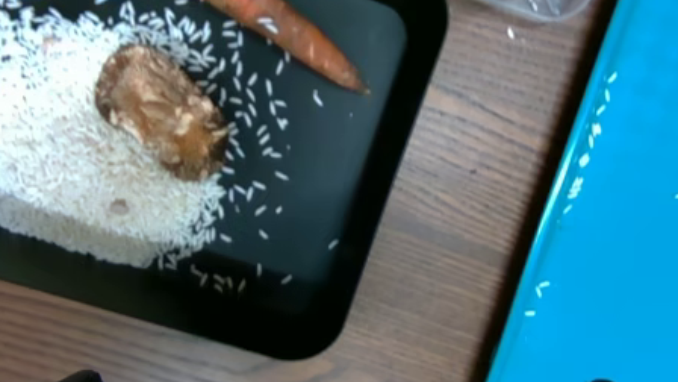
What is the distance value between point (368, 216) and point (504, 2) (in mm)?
126

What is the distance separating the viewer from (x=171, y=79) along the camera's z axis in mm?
230

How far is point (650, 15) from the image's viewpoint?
25.9 centimetres

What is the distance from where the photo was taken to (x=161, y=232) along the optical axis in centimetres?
25.5

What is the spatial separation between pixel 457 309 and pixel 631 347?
10.8 cm

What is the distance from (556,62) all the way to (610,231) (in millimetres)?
97

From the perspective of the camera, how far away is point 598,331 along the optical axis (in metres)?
0.276

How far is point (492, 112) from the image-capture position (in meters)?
0.262

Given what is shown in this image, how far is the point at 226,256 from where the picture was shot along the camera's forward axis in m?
0.258

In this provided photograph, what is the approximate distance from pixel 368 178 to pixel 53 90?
0.161m

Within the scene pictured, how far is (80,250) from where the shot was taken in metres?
0.254

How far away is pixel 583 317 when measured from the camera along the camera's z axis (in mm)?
275

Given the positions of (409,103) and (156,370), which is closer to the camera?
(409,103)

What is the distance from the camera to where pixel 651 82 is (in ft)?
0.862

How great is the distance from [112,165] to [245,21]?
9.7cm

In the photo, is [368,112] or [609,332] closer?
[368,112]

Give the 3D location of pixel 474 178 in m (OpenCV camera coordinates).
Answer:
(0.073, -0.007, 0.265)

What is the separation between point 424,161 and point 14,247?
8.49 inches

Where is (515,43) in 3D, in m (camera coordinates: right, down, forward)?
(0.092, -0.076, 0.259)

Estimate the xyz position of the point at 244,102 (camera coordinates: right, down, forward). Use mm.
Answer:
(-47, -44, 251)

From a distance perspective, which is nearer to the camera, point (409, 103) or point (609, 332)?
point (409, 103)
